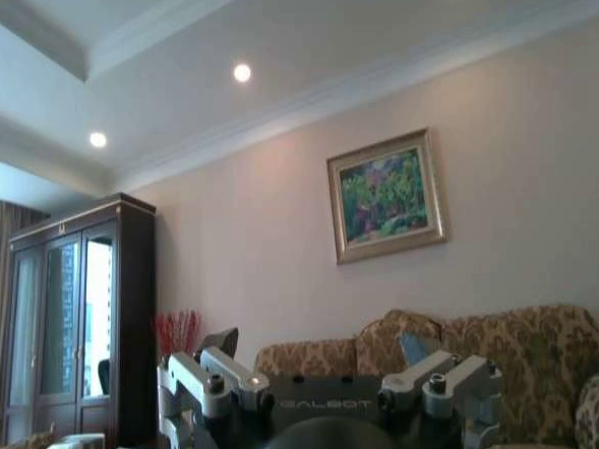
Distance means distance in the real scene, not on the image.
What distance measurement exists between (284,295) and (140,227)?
1.50 metres

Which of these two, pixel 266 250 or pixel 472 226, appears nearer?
pixel 472 226

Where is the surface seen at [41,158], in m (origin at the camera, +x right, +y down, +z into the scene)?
(-2.401, -0.457, 3.044)

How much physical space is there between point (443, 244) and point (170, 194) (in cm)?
254.1

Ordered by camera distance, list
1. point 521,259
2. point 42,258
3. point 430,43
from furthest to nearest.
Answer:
point 42,258 → point 430,43 → point 521,259

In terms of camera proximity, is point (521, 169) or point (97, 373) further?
point (97, 373)

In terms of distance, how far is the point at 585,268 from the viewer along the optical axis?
200.1cm

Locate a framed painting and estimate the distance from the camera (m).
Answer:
(386, 195), 2.514 m

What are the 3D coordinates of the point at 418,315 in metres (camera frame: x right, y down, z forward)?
(0.806, 0.461, 2.227)

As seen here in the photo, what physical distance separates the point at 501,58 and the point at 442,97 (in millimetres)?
434

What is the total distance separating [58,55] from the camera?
2.27 m

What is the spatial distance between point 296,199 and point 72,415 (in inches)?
92.87

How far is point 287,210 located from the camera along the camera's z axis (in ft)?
9.22

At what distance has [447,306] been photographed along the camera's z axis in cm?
223.9

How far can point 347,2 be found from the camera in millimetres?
2178

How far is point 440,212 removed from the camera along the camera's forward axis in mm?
2342

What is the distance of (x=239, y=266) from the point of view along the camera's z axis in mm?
2885

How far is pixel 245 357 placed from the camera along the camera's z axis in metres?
2.63
